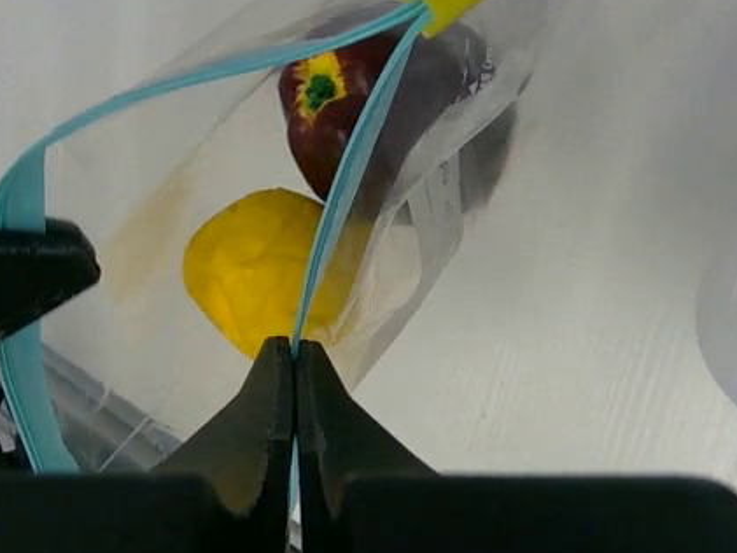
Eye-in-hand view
Looking at this photo, what's the depth of the surface at (676,203)?
A: 31.6 centimeters B: 18.8 centimeters C: 53.3 centimeters
A
What distance is the surface at (695,254) from the camera at?
A: 62.4 centimeters B: 31.4 centimeters
B
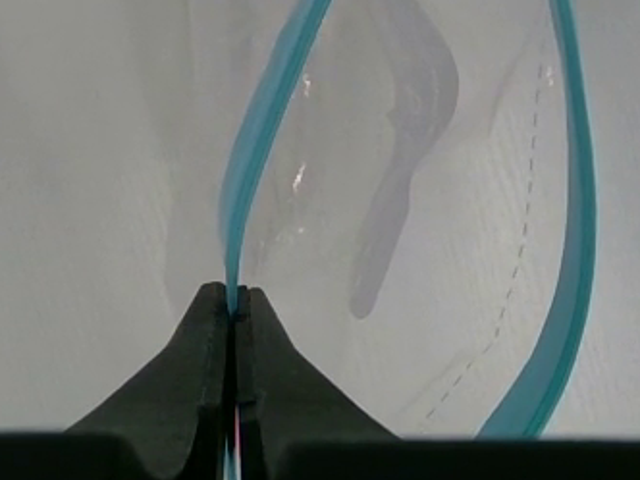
Looking at this photo, what's the depth of the surface at (482,126)?
A: 14.2 centimeters B: 64.8 centimeters C: 6.6 centimeters D: 30.3 centimeters
D
What distance is the surface at (162,392) from the camera at?
A: 9.1 centimeters B: 4.2 centimeters
A
